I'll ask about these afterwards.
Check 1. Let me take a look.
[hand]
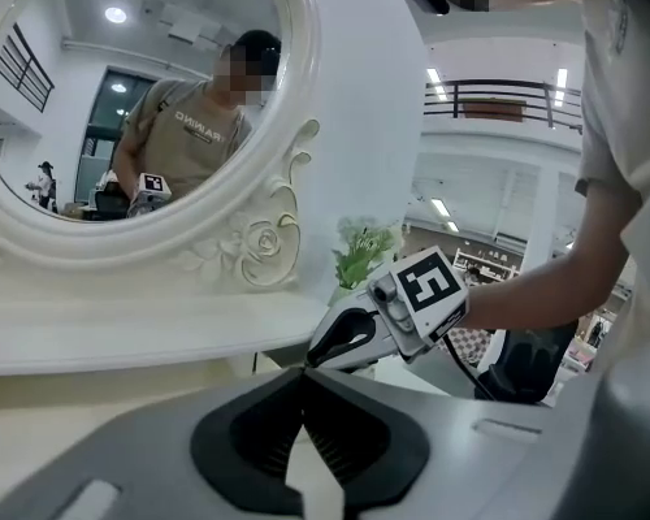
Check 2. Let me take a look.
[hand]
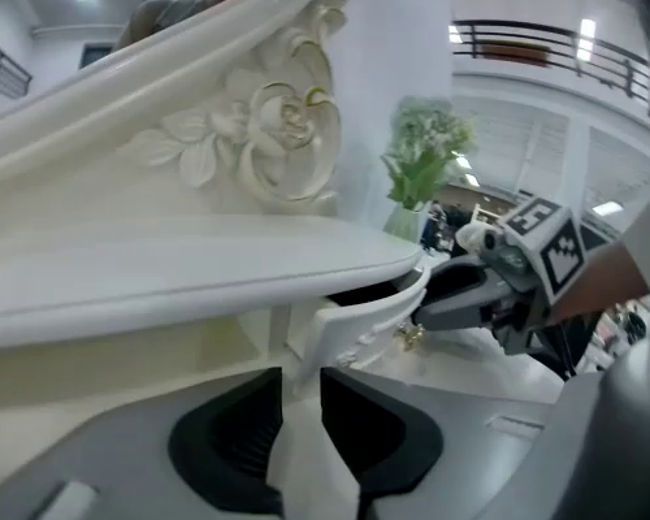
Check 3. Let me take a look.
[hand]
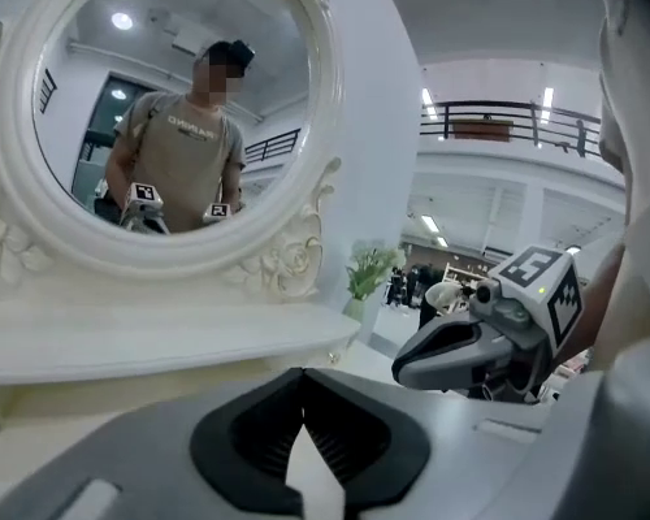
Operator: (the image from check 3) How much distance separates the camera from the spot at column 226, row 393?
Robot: It's about 0.063 metres away.
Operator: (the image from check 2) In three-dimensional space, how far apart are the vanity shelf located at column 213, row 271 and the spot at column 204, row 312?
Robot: Close to 0.020 metres.
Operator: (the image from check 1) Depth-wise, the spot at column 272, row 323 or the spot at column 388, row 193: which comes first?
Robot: The spot at column 272, row 323 sits closer.
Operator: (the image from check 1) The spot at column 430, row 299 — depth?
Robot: About 0.186 metres from the camera.
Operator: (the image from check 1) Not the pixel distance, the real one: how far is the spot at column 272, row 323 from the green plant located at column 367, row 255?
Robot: Roughly 0.230 metres in a straight line.
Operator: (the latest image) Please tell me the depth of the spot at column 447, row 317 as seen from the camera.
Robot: I'd estimate 0.198 metres.
